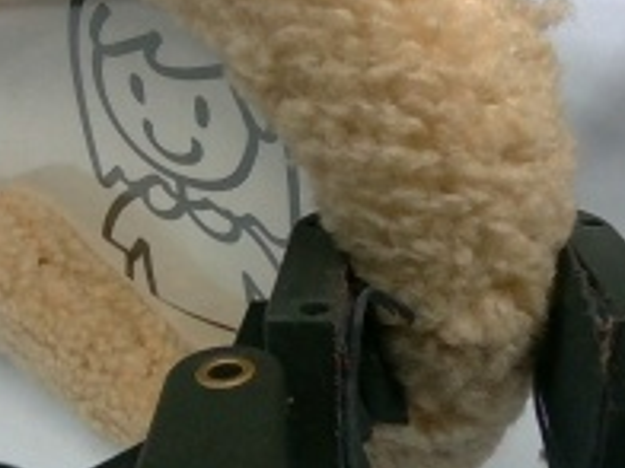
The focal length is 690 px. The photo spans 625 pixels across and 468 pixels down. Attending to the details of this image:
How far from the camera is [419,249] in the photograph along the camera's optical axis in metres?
0.08

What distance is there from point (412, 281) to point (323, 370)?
0.051ft

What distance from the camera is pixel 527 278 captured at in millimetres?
81

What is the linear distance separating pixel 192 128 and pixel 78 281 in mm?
52

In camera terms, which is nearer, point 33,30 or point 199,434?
point 199,434

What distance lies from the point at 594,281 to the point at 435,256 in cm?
1.9

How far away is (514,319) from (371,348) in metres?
0.02

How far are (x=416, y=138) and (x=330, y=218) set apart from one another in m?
0.02

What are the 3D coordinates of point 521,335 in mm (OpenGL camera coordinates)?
(26, -13, -83)

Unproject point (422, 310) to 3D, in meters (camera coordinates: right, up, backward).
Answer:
(0.013, -0.009, -0.082)

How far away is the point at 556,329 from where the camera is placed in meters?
0.08

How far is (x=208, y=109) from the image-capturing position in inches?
3.83

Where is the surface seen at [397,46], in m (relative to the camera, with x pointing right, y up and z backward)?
(0.009, 0.020, -0.072)

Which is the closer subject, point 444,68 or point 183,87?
point 444,68

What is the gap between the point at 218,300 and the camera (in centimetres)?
12.1

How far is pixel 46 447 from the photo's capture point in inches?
6.23

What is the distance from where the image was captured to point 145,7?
0.308 feet

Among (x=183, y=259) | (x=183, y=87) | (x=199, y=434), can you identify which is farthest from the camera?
(x=183, y=259)

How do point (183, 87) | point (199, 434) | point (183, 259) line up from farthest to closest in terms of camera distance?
1. point (183, 259)
2. point (183, 87)
3. point (199, 434)

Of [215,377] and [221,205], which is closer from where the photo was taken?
[215,377]

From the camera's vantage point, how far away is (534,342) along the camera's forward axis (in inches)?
3.38

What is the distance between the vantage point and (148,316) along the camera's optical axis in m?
0.14

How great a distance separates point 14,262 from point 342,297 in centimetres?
8.4
